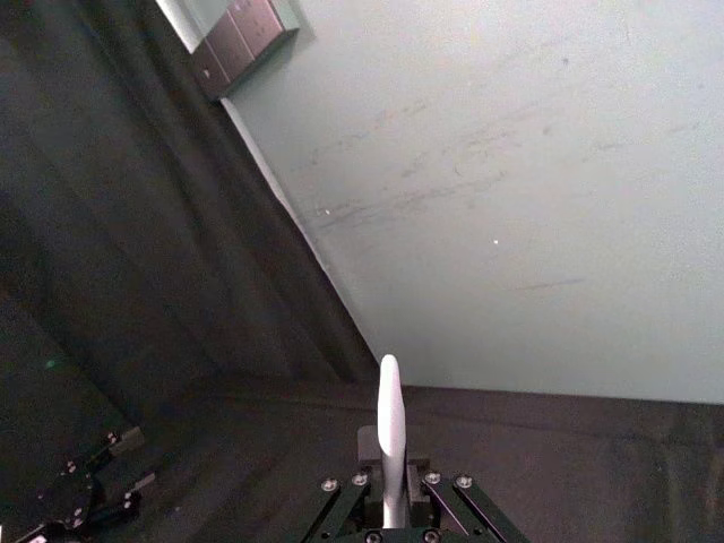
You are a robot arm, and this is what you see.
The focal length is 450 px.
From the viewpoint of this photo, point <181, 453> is 25 inches away.
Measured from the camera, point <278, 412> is 24 inches away.
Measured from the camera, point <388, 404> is 6 inches away.
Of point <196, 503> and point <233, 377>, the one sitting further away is point <233, 377>.
